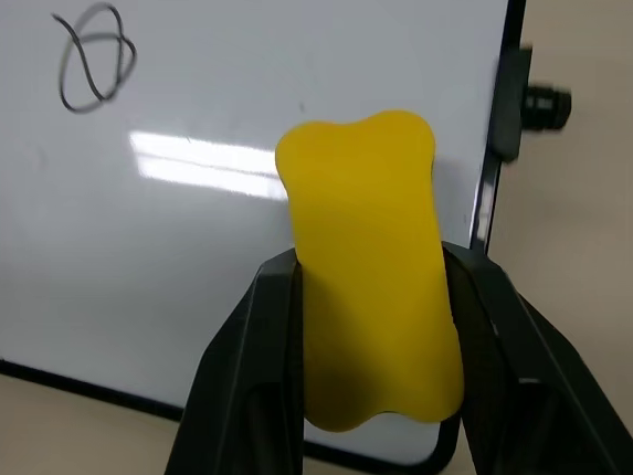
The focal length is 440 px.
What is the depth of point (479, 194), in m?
0.13
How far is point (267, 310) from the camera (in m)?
0.07
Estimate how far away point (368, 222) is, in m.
0.09
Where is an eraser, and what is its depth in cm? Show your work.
Pixel: (370, 272)
Opposite edges: (352, 121), (386, 412)
Size in the image = √((386 - 352)² + (412 - 121)²) = 293 px
Actual size ≈ 6.2 cm
Depth = focal length · actual size / size in the image = 440 · 6.2 / 293 = 9.3 cm
